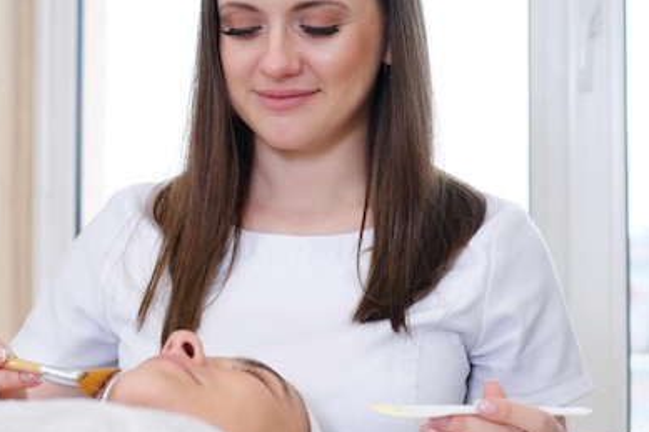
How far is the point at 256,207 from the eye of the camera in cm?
163

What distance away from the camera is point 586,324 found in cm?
211

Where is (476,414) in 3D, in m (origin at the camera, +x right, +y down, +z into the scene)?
(0.14, 0.18, 1.18)

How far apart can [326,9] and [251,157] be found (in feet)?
0.91

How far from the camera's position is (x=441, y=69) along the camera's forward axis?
220cm

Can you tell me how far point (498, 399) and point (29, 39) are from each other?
137cm

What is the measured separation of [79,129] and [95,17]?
8.5 inches

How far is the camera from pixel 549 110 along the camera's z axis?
214 cm

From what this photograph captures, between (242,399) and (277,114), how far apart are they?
40cm

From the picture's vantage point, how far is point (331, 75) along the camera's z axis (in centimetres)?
147

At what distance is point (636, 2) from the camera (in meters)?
2.14

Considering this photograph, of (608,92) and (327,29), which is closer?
(327,29)

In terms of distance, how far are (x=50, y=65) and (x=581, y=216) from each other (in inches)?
39.1

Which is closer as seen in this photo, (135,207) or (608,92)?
(135,207)

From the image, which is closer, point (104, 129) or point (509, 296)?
point (509, 296)

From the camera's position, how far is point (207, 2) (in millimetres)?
1563

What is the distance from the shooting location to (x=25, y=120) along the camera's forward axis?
226cm

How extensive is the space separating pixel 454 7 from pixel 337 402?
97 centimetres

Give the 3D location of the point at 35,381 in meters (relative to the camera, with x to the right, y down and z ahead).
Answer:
(-0.30, 0.17, 1.32)

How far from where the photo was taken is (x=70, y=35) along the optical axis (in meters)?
2.31

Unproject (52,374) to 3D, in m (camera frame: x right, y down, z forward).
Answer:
(-0.28, 0.16, 1.27)
